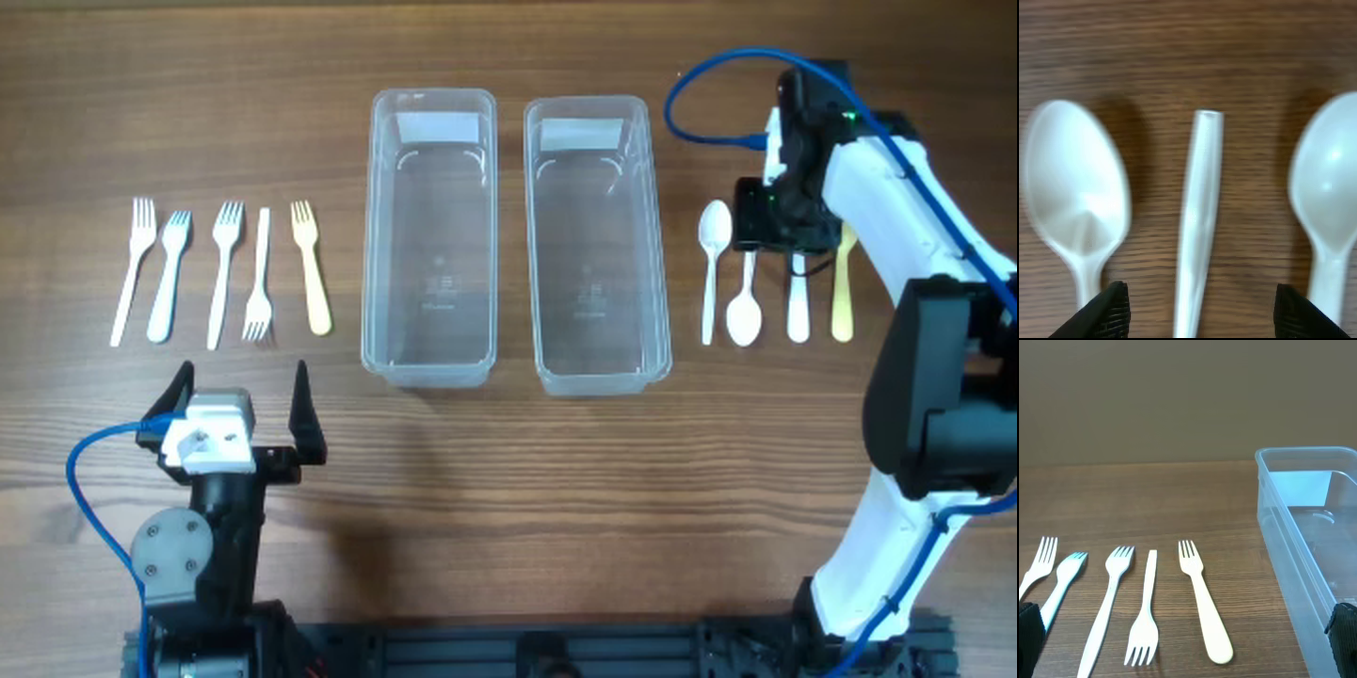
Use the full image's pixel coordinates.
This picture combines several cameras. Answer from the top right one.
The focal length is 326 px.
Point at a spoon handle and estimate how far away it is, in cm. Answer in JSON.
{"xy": [1199, 220], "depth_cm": 12.7}
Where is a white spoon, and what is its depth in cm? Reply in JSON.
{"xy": [1074, 195], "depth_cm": 11.5}
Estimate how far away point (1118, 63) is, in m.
0.112
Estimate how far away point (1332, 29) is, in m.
0.110
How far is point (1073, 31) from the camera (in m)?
0.110
